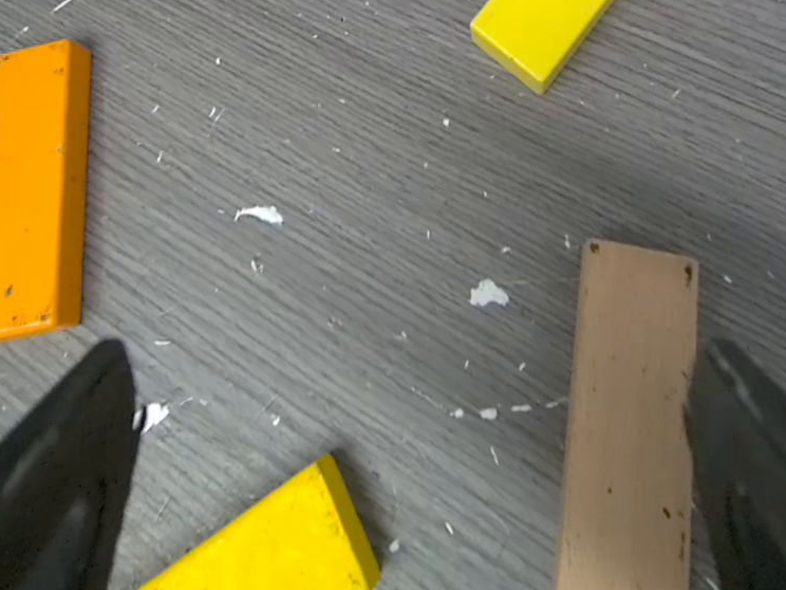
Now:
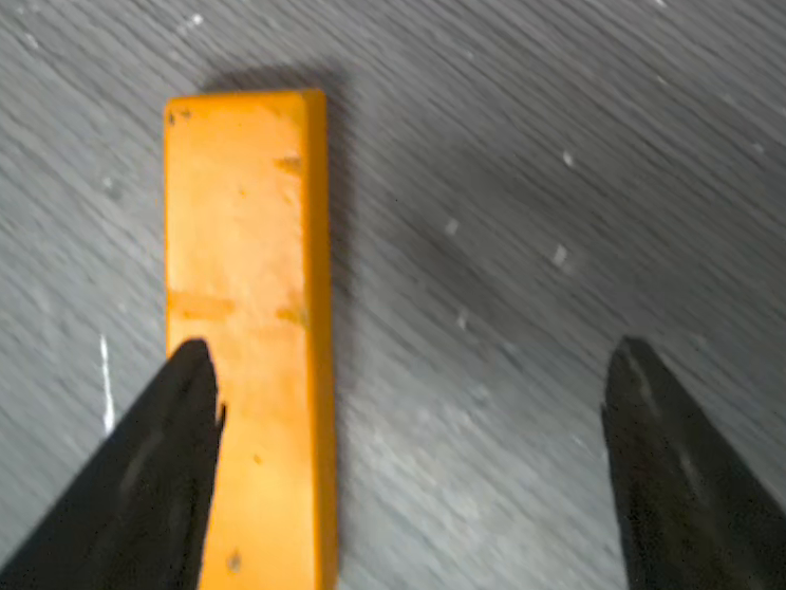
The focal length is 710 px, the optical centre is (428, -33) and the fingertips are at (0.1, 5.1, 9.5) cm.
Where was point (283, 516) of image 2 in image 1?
[40, 262]
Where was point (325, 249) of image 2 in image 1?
[82, 128]
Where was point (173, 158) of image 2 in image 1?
out of view
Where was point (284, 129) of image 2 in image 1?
[56, 55]
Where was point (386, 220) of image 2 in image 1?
[119, 112]
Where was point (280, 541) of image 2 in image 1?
[38, 276]
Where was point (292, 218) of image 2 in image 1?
[58, 98]
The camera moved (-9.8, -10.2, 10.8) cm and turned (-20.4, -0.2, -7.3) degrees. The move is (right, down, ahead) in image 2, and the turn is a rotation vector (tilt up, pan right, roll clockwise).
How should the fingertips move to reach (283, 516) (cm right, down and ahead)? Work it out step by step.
Match in image 1: (40, 262)
Lens distortion: small
Without the rotation = (40, 262) rotated by (20.4, 0.2, 7.3) degrees = (52, -53)
Parallax in y = -53 − 516 = -569 px
Pixels from centre = -53 − (-33) = -20 px
Depth = (focal length × move down − pixels from centre × move ahead) / parallax = (710 × (-10.2) − (-20) × 10.8) / (-569) = (-7242 − (-216)) / (-569) = -7026 / (-569) = 12.3 cm
Right of the camera ≈ -2.5 cm
Down from the camera ≈ 8.9 cm
Offset = (right, down, depth) − fingertips = (-2.5, 8.9, 12.3) − (0.1, 5.1, 9.5) = (-2.6, 3.8, 2.8) cm
Between the fingers? no
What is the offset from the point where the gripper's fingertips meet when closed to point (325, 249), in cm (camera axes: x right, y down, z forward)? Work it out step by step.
Match in image 1: (82, 128)
Lens distortion: small
Without the rotation = (82, 128) rotated by (20.4, 0.2, 7.3) degrees = (86, -172)
Parallax in y = -172 − 249 = -421 px
Pixels from centre = -172 − (-33) = -139 px
Depth = (focal length × move down − pixels from centre × move ahead) / parallax = (710 × (-10.2) − (-139) × 10.8) / (-421) = (-7242 − (-1501.2)) / (-421) = -5740.8 / (-421) = 13.6 cm
Right of the camera ≈ -2.0 cm
Down from the camera ≈ 5.0 cm
Offset = (right, down, depth) − fingertips = (-2.0, 5.0, 13.6) − (0.1, 5.1, 9.5) = (-2.1, -0.1, 4.1) cm
Between the fingers? no
